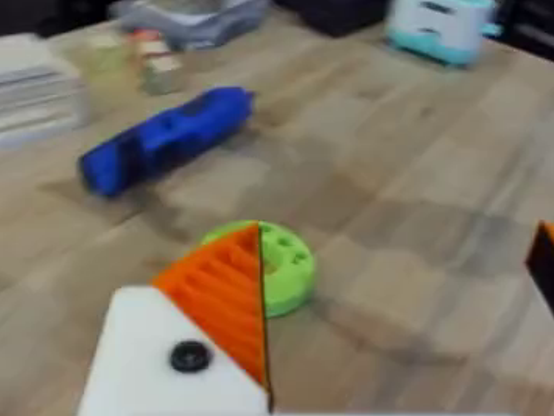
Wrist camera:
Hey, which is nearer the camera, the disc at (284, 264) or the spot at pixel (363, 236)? the disc at (284, 264)
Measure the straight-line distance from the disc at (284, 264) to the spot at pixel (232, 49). around 42.2 centimetres
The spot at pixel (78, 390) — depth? around 33.8 centimetres
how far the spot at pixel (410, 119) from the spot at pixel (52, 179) around 41.0 centimetres
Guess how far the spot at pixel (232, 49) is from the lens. around 75.6 centimetres
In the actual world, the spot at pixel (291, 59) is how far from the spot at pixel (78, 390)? around 53.9 centimetres
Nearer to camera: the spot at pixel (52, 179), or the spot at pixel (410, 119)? the spot at pixel (52, 179)
